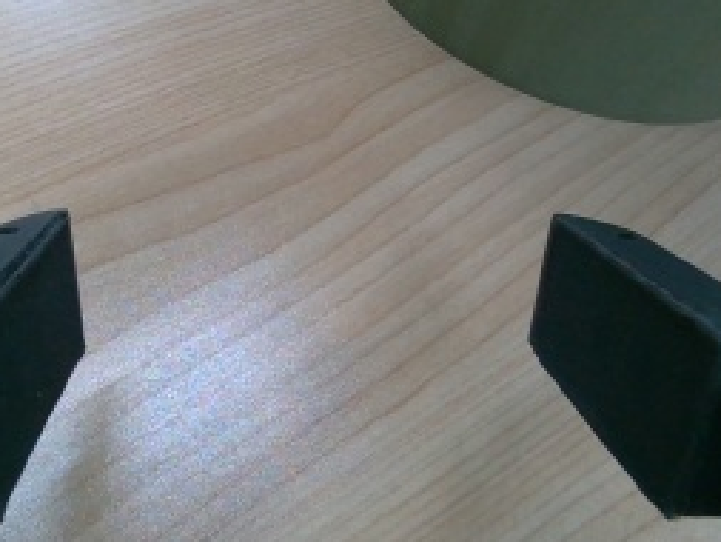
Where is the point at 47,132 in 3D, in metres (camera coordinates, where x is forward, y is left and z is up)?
(0.145, 0.079, 0.035)

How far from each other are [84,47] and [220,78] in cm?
3.9

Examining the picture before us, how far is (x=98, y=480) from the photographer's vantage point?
11.0cm

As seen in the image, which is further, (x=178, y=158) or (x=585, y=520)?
(x=178, y=158)

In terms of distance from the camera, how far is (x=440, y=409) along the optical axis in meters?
0.134

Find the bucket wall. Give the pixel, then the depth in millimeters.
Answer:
(636, 12), 160 millimeters

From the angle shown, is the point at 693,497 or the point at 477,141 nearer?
the point at 693,497

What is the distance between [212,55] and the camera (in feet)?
0.560

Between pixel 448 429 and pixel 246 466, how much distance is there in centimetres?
4.3

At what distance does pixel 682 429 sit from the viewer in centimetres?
8.2

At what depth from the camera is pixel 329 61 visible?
0.589ft

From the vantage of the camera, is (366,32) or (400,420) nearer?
(400,420)

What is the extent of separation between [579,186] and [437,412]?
3.14 inches

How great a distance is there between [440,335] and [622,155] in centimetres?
8.5

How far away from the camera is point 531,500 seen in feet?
0.425

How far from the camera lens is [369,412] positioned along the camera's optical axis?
0.130 meters

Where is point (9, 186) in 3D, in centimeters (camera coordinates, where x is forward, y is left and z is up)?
(13.5, 8.3, 2.0)

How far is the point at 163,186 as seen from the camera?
0.145 m
